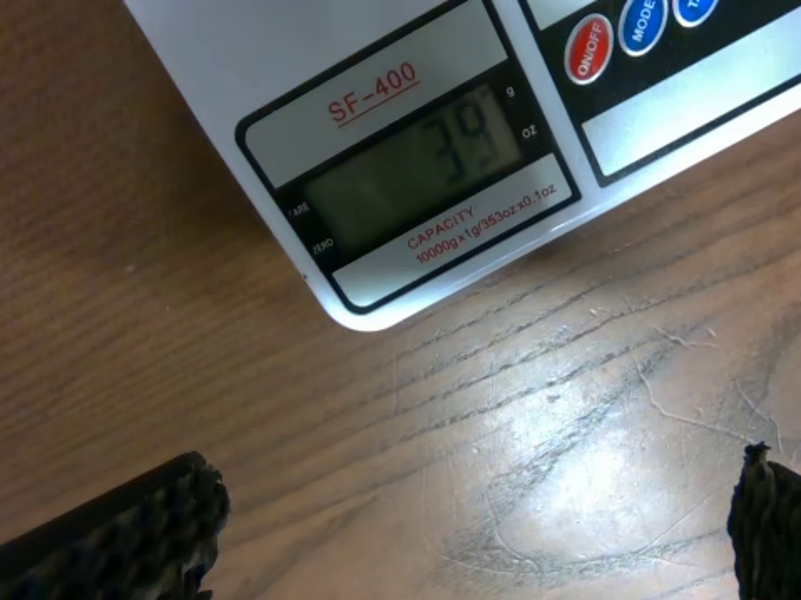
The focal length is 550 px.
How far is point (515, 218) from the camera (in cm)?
14.1
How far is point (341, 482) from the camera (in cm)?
17.5
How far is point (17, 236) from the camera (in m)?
0.15
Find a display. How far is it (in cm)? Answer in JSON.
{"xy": [390, 186], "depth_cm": 13.6}
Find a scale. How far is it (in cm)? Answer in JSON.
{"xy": [432, 127], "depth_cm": 13.2}
